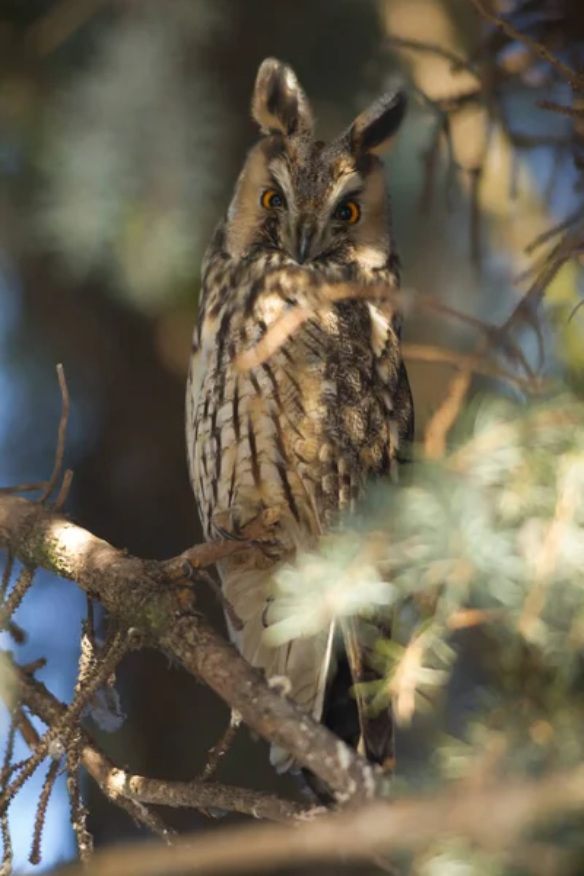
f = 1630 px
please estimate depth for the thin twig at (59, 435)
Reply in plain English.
87.3 cm from the camera.
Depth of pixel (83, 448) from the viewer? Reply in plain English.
Pixel (83, 448) sits about 120.8 cm away.
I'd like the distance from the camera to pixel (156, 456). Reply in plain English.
121.4 cm, roughly.
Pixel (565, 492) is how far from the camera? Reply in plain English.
65.9 cm or so.
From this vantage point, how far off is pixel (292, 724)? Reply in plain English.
It's about 69.5 cm away.
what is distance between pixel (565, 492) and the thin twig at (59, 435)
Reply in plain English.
About 31.9 cm, straight-line.
